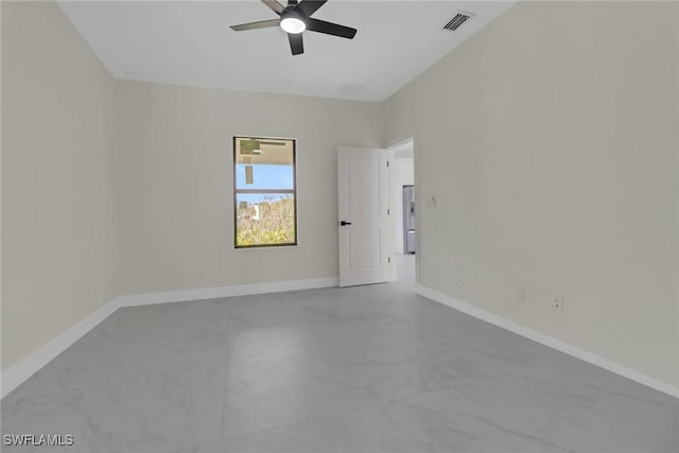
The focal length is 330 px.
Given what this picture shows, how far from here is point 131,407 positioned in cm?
186

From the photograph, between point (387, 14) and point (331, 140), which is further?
point (331, 140)

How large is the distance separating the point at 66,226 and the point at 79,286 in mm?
605

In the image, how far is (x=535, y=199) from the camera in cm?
272

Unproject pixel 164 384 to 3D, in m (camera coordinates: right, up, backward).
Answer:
(-1.12, -1.01, -2.12)

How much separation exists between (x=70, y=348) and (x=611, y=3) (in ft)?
15.6

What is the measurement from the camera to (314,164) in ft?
16.2

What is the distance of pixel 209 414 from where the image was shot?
1.79 m

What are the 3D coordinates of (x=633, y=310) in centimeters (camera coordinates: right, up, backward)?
(185, -53, -208)

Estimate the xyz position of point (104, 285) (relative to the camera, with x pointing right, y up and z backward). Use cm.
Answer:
(-262, -66, -369)

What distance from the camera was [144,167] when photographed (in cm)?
422

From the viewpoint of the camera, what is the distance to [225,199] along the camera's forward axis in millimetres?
4551

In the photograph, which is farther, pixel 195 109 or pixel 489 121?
pixel 195 109

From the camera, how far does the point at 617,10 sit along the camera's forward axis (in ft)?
6.97

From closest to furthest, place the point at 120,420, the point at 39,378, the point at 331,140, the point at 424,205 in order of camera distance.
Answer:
1. the point at 120,420
2. the point at 39,378
3. the point at 424,205
4. the point at 331,140

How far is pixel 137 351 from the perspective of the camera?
2.67 meters

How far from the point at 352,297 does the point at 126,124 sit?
142 inches

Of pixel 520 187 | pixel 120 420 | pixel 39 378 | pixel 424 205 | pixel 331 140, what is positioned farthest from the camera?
pixel 331 140

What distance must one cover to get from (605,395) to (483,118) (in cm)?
243

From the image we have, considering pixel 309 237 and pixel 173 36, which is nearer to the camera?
pixel 173 36

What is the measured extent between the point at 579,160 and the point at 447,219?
1.58m

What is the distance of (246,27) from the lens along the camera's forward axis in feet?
8.64

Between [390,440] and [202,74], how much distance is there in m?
4.29
